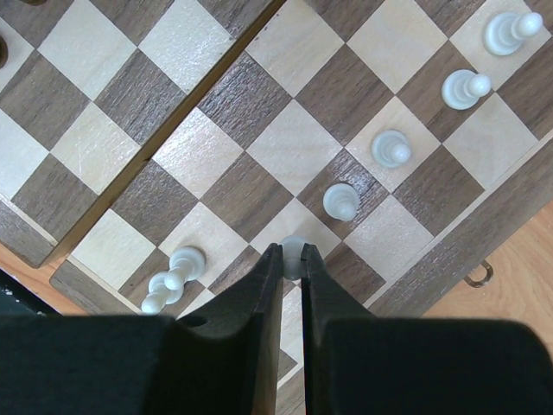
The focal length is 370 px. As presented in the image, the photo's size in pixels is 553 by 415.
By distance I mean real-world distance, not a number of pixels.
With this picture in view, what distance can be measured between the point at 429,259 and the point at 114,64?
0.531 ft

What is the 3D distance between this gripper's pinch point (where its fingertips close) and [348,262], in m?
0.04

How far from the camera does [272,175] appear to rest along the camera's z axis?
0.16 metres

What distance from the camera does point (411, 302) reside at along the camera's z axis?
6.81 inches

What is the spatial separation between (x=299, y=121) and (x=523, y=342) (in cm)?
13.6

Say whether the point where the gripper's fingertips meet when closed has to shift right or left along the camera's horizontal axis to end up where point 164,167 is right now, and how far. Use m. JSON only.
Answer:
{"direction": "left", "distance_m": 0.056}

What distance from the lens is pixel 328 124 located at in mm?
157

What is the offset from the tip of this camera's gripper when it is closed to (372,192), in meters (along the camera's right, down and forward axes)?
(0.036, -0.025, 0.013)

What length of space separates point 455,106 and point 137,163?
138 millimetres

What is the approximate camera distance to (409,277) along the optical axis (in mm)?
170

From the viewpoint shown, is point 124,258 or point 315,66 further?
point 124,258

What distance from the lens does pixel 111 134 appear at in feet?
0.55

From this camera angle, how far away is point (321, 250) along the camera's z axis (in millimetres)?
170

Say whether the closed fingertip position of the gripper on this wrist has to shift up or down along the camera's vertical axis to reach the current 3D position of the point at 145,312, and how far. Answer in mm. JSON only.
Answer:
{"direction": "down", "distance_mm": 26}

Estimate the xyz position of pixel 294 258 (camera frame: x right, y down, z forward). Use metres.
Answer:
(0.006, 0.017, 0.126)

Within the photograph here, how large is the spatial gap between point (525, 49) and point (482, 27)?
2.1 cm

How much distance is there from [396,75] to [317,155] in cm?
4.6

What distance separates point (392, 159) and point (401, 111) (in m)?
0.03

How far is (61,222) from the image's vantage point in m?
0.18

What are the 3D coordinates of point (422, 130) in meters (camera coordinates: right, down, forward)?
(0.063, -0.033, 0.154)

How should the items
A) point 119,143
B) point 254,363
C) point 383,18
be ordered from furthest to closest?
point 119,143 > point 383,18 > point 254,363

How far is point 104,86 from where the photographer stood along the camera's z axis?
0.532 ft

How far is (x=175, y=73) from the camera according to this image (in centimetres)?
15.8

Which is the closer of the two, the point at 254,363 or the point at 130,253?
the point at 254,363

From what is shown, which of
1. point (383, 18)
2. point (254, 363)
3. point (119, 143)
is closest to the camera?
point (254, 363)

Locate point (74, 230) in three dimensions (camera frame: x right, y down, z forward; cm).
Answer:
(-9.3, 1.1, 18.0)

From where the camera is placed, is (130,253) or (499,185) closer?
(499,185)
